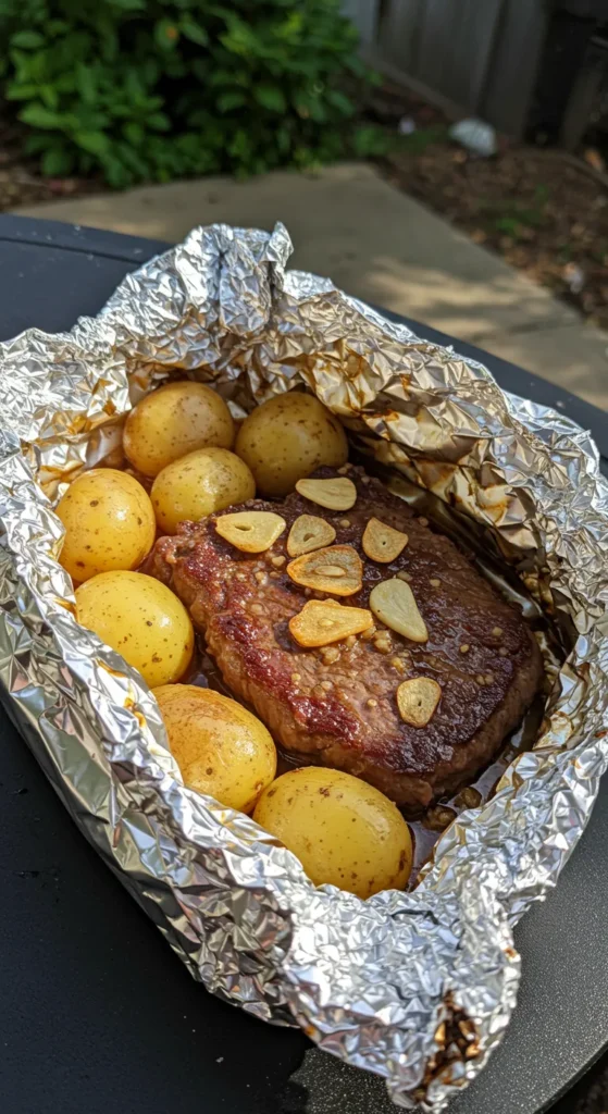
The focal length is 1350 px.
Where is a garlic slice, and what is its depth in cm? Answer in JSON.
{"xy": [327, 622], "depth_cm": 47.0}
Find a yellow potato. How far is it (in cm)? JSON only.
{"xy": [338, 830], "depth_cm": 40.8}
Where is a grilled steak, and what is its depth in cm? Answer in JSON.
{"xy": [361, 666], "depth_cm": 46.7}
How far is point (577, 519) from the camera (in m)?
0.473
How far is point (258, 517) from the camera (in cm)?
50.5
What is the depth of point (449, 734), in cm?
45.5
